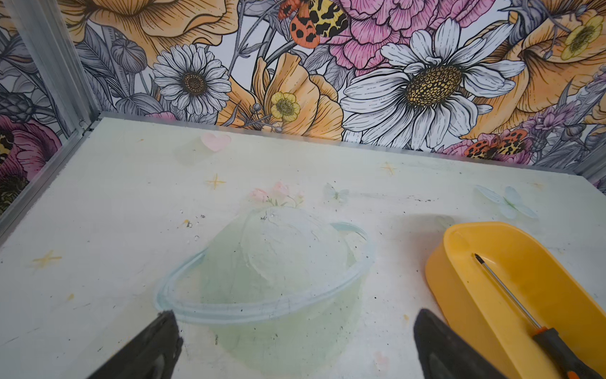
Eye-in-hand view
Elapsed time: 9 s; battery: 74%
Say the depth of the spot at pixel column 21, row 120. (Unit: inches) Reply in plain English.

Maybe 12.6 inches.

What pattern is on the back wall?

Large illustrated flowers and ladybugs

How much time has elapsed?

9 seconds have elapsed.

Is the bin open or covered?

The bin is open at the top.

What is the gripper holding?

The gripper isn't holding anything.

distance camera the bin at column 445, row 278
(Unit: inches) Reply in plain English.

About 11.8 inches.

How far do you reckon the bin at column 445, row 278 is from the spot at pixel column 21, row 120 in inches? Reply in plain English.

About 23.3 inches apart.

